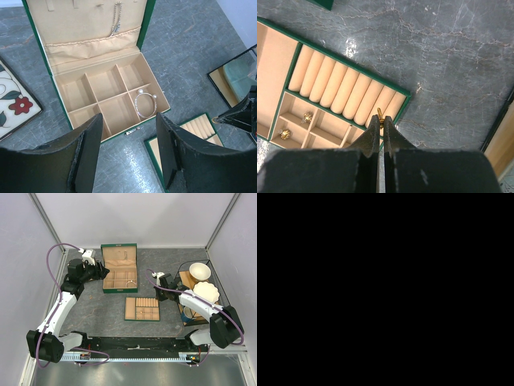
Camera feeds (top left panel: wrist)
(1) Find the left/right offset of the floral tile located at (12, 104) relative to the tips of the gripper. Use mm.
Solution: 244 to the left
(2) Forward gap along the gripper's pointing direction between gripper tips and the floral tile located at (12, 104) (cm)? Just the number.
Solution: 11.5
